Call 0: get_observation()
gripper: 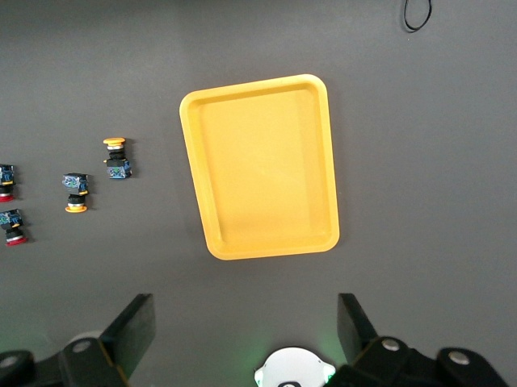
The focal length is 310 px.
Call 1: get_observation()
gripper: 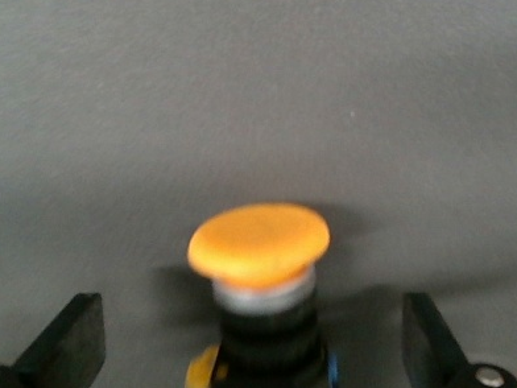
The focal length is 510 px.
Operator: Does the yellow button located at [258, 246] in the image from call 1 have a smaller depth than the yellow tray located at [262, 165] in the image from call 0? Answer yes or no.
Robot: Yes
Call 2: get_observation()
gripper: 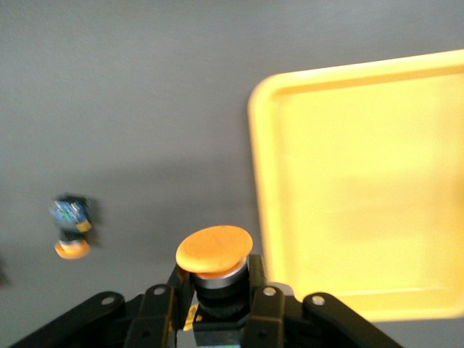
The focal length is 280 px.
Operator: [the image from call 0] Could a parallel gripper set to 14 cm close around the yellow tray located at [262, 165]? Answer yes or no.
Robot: No
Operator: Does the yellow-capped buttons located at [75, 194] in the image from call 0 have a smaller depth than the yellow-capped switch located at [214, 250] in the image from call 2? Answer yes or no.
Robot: No
